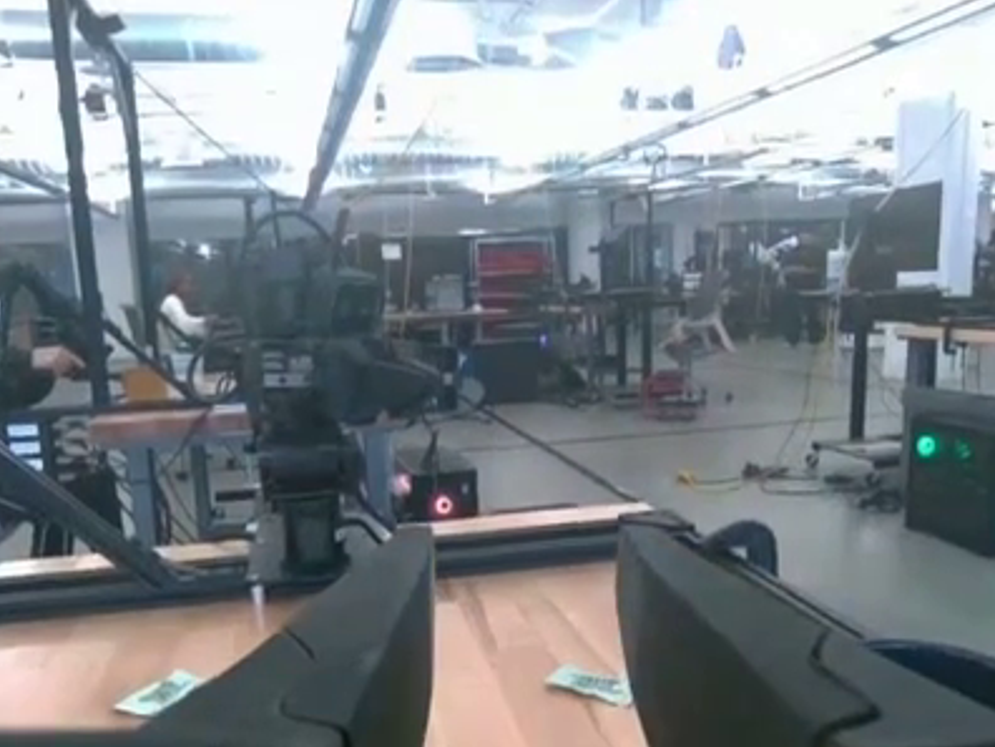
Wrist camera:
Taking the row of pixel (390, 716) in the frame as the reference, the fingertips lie above it.
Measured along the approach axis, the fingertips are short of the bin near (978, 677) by 227 millimetres.
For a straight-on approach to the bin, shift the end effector 238 millimetres right and 185 millimetres down.
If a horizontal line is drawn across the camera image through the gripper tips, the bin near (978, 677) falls below it.
